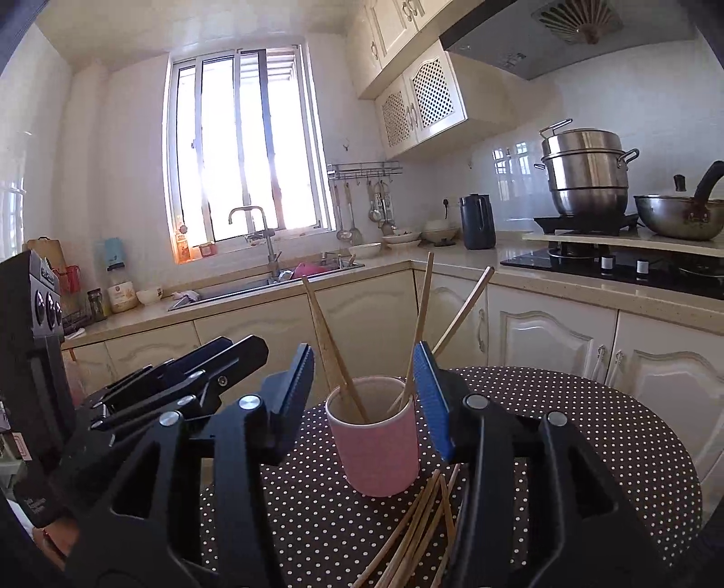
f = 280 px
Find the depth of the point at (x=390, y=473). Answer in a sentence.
From where the picture was taken, the point at (x=390, y=473) is about 214 millimetres away.
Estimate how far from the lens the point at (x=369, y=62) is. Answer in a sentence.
Relative to the camera, the point at (x=369, y=62) sits at a depth of 1246 millimetres.
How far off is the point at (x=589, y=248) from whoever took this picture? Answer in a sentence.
From the viewpoint of this photo, the point at (x=589, y=248) is 585 millimetres away.
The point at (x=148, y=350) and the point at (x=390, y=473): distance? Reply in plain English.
Straight-line distance, the point at (x=148, y=350) to the point at (x=390, y=473): 990 millimetres.
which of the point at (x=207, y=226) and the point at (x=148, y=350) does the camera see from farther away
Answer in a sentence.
Out of the point at (x=207, y=226) and the point at (x=148, y=350), the one further from the camera is the point at (x=207, y=226).
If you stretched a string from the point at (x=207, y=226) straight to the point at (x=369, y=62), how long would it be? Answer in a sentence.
The straight-line distance between the point at (x=207, y=226) and the point at (x=369, y=62) is 1326 millimetres.
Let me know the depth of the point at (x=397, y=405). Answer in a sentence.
The point at (x=397, y=405) sits 239 millimetres from the camera.
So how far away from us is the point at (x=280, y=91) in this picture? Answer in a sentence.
The z-distance from the camera to the point at (x=280, y=91) is 1440 millimetres.
